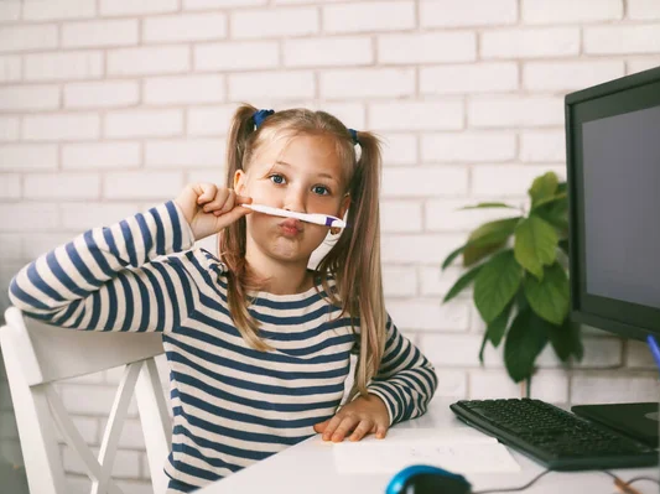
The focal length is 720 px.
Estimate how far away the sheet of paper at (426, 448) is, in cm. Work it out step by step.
Edge pixels: (332, 452), (508, 449)
Actual span ≈ 22.4 cm
Apparent span = √((508 - 332)² + (452 - 449)²) = 176 px
Depth = focal length · actual span / apparent span = 720 · 22.4 / 176 = 91.6 cm
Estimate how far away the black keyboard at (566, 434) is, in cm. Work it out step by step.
Edge pixels: (451, 405), (657, 462)
Actual span ≈ 27.6 cm
Apparent span = √((657 - 451)² + (462 - 405)²) = 214 px
Depth = focal length · actual span / apparent span = 720 · 27.6 / 214 = 92.9 cm
